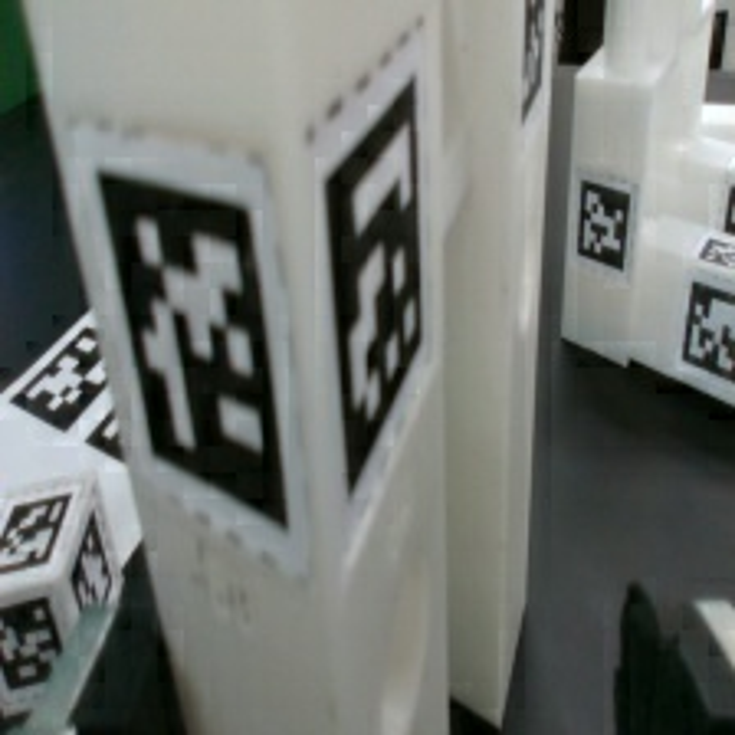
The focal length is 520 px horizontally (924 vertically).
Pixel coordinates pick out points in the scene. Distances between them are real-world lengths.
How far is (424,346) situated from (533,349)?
0.261ft

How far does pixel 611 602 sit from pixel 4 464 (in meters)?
0.263

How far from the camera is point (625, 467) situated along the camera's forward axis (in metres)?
0.200

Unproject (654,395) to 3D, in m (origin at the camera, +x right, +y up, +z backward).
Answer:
(0.119, -0.008, -0.220)

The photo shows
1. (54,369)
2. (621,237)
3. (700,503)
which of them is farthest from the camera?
(54,369)

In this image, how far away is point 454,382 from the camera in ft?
0.402

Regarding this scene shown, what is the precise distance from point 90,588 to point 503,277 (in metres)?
0.147

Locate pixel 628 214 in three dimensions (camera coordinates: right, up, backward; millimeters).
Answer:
(107, 34, -218)

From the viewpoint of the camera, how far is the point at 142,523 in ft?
0.220

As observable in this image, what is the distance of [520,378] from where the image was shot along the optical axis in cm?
12.9

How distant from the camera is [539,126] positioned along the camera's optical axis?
0.393 ft

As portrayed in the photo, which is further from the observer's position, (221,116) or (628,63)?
(628,63)

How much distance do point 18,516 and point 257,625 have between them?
0.154 meters

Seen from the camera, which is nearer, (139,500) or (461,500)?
(139,500)

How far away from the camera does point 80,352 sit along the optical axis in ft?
0.962

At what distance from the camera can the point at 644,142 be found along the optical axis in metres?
0.207

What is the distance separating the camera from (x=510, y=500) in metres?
0.131

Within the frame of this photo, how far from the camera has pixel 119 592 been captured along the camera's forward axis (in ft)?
0.630

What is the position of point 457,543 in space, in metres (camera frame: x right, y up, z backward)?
(0.023, -0.027, -0.137)

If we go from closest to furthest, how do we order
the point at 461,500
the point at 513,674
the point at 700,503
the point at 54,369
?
the point at 461,500, the point at 513,674, the point at 700,503, the point at 54,369

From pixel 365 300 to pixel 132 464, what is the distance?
0.033 meters

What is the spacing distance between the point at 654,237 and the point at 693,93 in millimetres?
79
